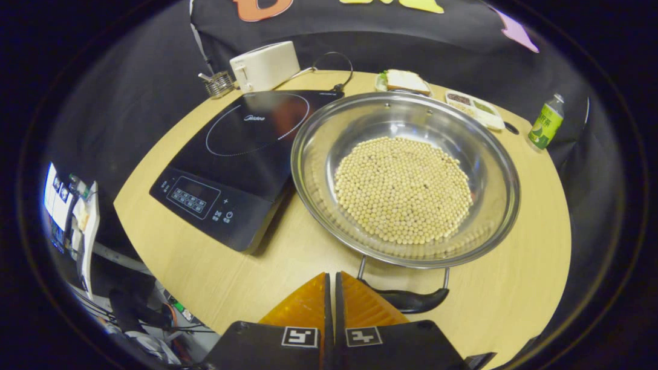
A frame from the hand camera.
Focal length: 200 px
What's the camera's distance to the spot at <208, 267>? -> 0.203m
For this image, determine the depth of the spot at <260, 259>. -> 0.215m
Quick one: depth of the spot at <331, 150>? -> 0.268m
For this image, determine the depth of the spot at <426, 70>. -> 0.532m
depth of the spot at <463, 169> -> 0.247m
